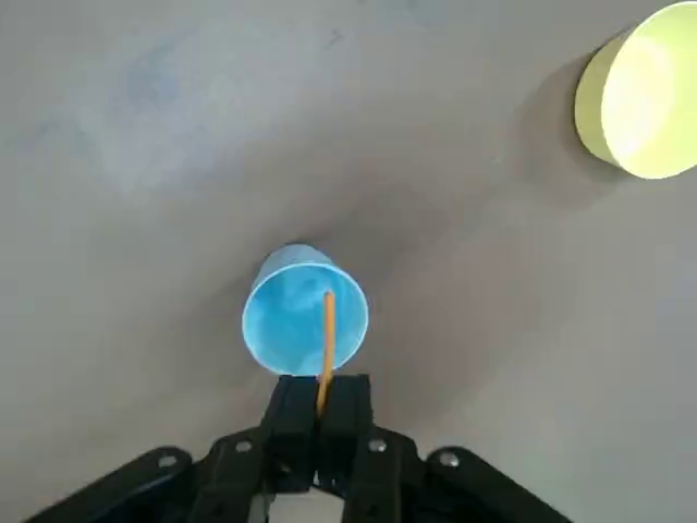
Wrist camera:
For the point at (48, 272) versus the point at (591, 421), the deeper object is the point at (591, 421).
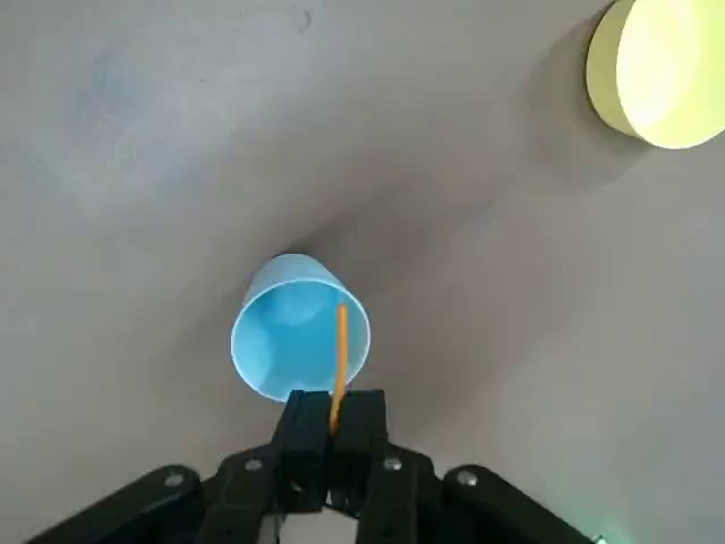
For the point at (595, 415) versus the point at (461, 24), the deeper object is the point at (595, 415).
